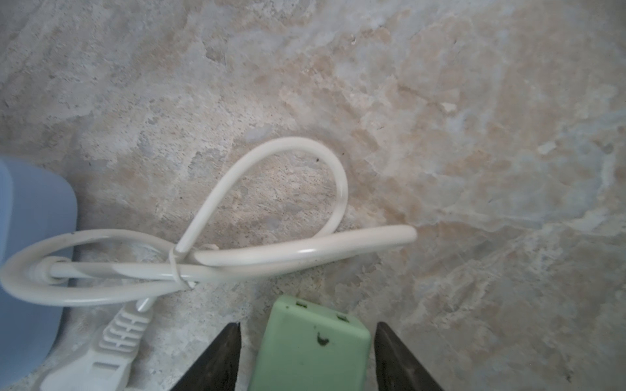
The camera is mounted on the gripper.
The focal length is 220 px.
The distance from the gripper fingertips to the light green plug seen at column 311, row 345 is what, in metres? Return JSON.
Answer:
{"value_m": 0.015}
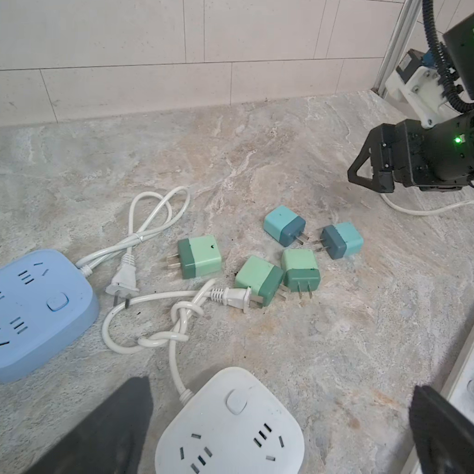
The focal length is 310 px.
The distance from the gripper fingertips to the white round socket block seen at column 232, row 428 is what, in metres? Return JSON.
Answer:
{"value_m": 0.195}
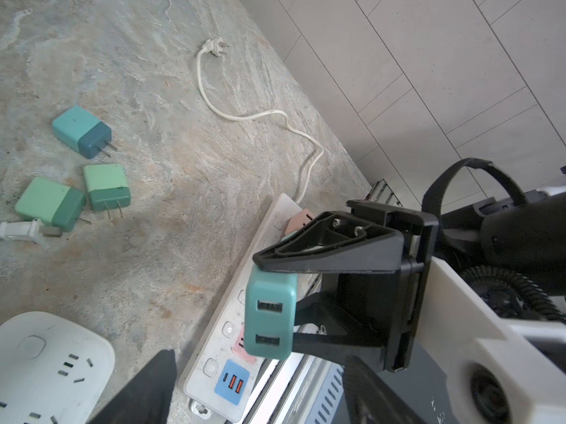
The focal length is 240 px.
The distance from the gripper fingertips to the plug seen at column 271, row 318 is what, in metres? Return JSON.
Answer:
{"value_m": 0.029}
